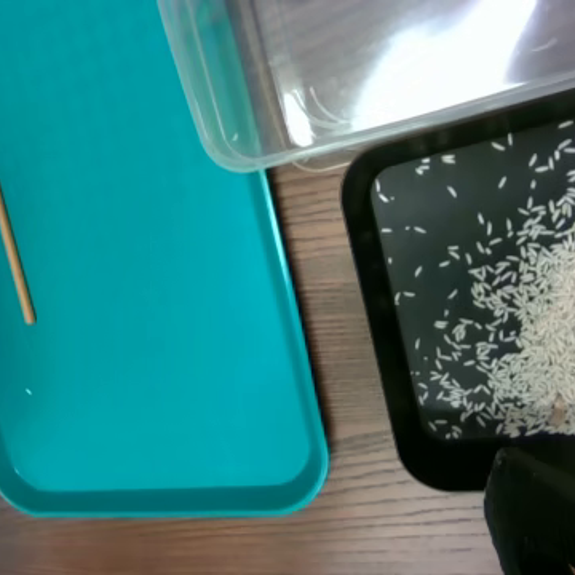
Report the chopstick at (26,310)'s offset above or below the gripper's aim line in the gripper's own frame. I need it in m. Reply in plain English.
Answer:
The gripper should go 0.116 m down.
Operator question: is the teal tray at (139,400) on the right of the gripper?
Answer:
No.
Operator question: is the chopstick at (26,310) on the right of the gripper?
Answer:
No.
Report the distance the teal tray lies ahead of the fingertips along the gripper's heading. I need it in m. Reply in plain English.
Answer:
0.242 m along the approach axis.
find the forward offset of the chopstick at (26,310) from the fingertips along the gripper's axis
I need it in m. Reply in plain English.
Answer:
0.288 m along the approach axis.
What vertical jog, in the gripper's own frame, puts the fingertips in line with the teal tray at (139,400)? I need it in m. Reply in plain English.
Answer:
It's 0.166 m down.
